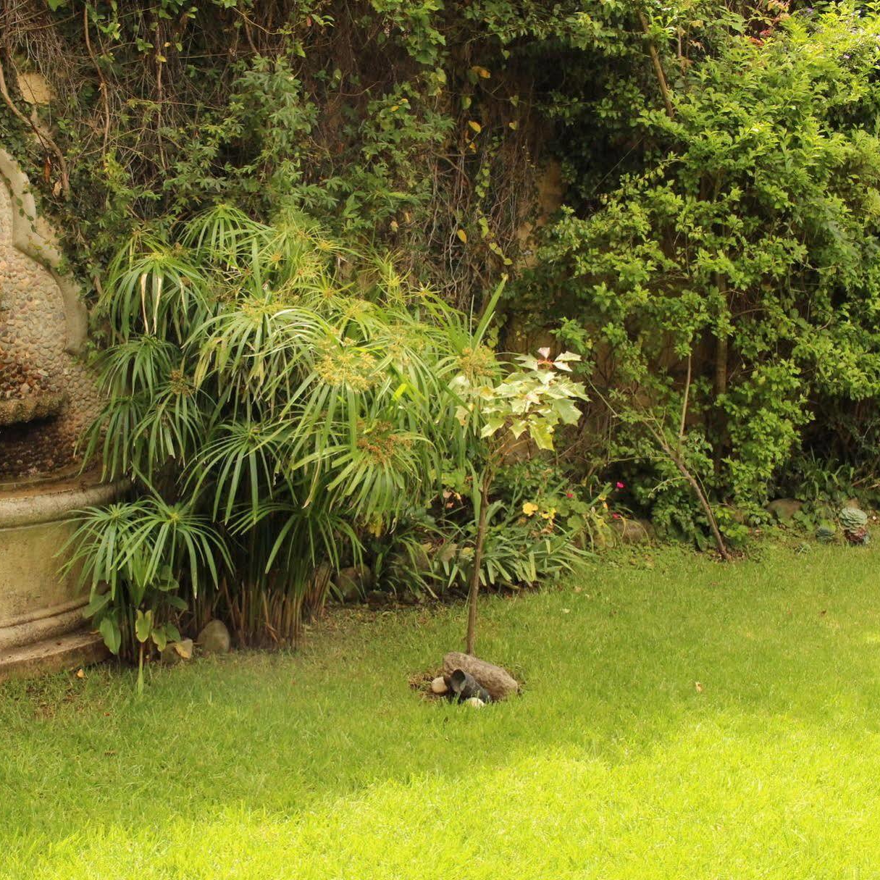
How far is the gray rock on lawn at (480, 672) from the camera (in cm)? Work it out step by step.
Edges: (443, 657), (518, 691)
True span ≈ 28.1 cm
Span in the image = sqrt((518 - 443)^2 + (691 - 657)^2) = 82 px
Focal length ≈ 1150 px
Depth = focal length * true span / span in the image = 1150 * 28.1 / 82 = 394.1 cm
